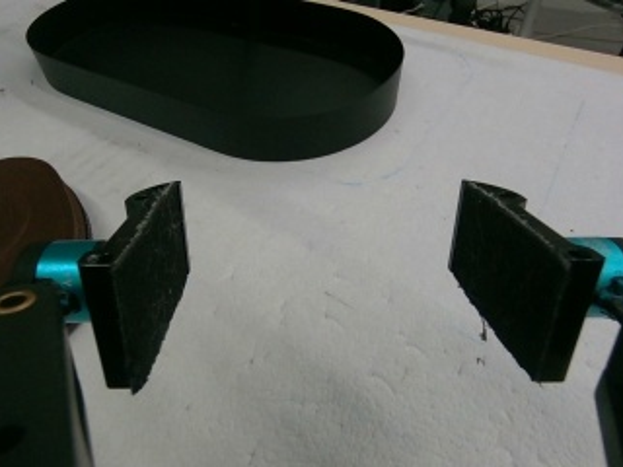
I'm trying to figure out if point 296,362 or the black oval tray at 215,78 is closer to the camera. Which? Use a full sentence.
In this photo, of point 296,362 and the black oval tray at 215,78, the one closer to the camera is point 296,362.
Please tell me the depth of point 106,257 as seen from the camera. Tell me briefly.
The distance between the lens and point 106,257 is 0.074 m.
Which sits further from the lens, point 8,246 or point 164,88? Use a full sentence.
When point 164,88 and point 8,246 are compared by camera distance, the farther is point 164,88.
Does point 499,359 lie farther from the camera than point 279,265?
nope
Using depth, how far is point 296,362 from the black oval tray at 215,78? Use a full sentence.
The direct distance between point 296,362 and the black oval tray at 215,78 works out to 0.231 m.
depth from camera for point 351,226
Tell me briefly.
Point 351,226 has a depth from the camera of 0.208 m.
